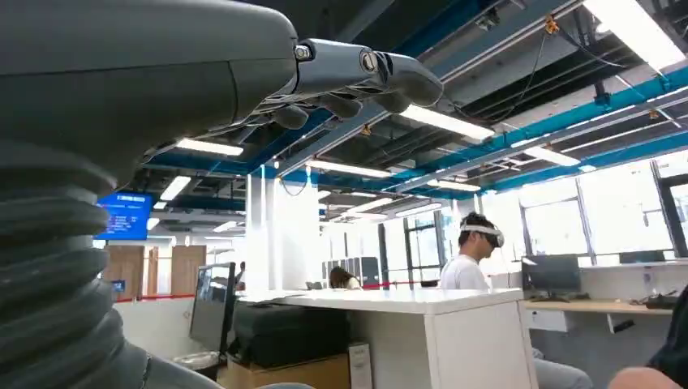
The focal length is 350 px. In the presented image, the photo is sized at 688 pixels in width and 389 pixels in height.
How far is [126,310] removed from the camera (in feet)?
4.425
